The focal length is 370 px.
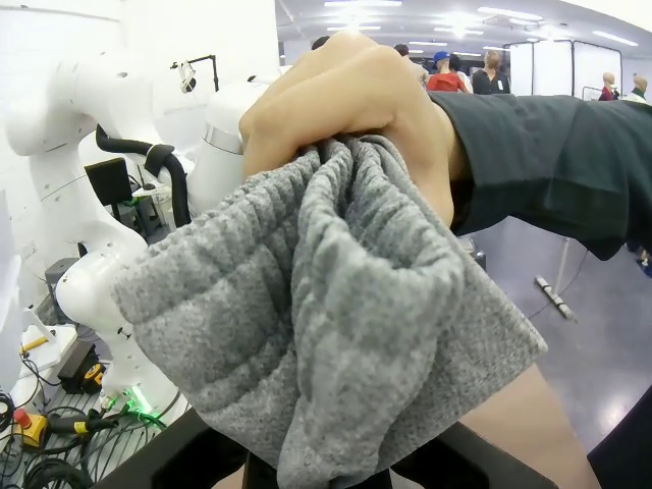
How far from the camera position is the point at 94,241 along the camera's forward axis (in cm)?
65.6

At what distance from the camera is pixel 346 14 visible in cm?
499.2

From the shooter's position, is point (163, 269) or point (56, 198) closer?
point (163, 269)

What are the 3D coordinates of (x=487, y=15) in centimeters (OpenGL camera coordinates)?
(241.1, 357.3, -434.3)

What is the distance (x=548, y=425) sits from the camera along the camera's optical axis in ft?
1.56

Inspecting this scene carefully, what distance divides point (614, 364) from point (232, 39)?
4308 mm

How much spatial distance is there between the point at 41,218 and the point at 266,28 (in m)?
2.88

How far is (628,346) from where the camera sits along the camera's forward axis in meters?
1.61

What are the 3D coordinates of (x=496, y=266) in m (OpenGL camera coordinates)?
(1.287, -0.089, -2.597)

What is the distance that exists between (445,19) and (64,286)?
20.576 ft

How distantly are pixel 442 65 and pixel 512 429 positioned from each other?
3.71 m

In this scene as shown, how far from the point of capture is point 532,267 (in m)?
2.52

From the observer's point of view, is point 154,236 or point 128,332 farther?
point 154,236

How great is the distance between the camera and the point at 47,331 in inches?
32.23

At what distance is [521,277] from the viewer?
2.42 meters

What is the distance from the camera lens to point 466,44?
5.29 metres

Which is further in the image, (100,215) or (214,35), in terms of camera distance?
(214,35)
